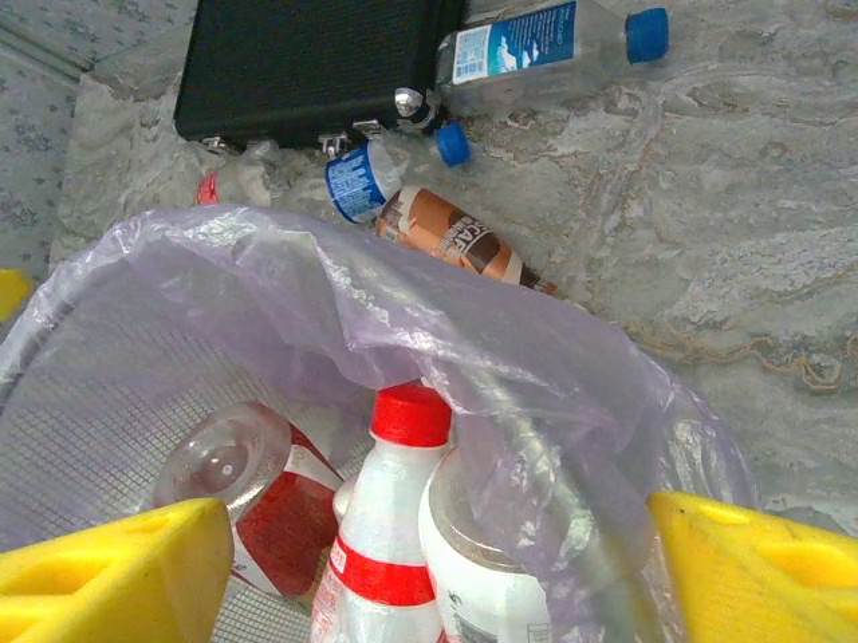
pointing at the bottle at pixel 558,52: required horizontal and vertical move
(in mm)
85 mm right and 87 mm up in the gripper's own frame.
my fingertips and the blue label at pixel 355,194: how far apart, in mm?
About 358 mm.
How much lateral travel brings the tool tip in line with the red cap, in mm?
8 mm left.
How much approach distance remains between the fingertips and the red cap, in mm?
Around 91 mm forward.
